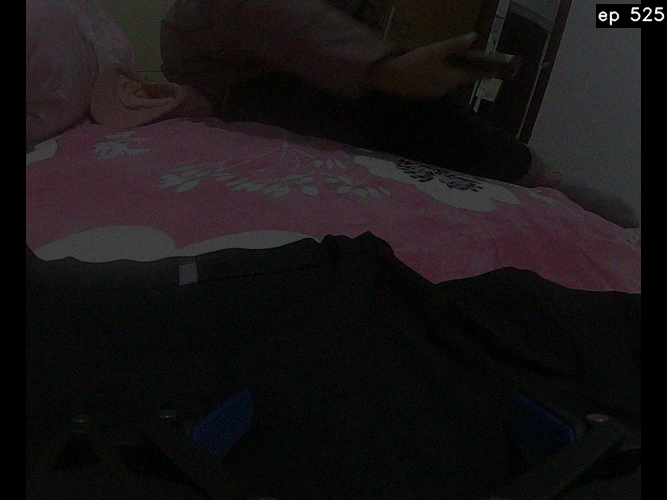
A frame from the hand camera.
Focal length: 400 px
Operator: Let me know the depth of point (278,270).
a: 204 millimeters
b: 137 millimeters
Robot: a
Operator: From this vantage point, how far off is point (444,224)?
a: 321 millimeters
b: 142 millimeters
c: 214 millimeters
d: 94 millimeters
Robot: a
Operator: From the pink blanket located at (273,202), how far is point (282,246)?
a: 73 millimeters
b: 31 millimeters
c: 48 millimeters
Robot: a
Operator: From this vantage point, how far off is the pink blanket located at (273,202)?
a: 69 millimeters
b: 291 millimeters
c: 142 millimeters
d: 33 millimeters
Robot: b
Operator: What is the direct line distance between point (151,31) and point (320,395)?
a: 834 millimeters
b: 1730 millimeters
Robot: b
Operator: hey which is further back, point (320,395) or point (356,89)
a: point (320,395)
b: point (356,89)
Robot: b
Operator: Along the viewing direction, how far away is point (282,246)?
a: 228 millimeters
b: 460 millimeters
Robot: a
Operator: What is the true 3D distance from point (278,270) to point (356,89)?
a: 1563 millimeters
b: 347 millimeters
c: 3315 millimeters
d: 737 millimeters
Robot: b
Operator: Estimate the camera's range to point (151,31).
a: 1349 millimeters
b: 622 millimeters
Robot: a
